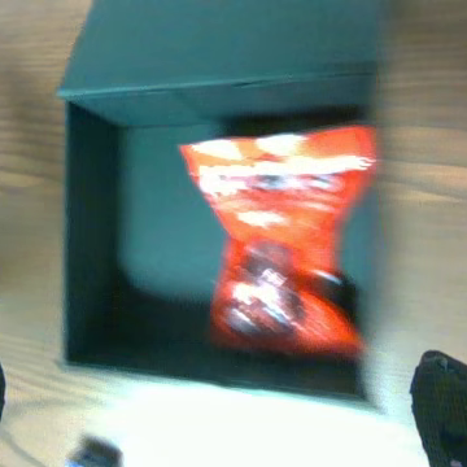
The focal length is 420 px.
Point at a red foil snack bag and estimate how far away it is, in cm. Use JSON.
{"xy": [283, 182], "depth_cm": 26.5}
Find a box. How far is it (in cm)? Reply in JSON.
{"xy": [193, 70], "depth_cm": 25.5}
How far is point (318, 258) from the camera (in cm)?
27.7
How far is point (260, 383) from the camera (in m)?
0.245
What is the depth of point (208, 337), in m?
0.328
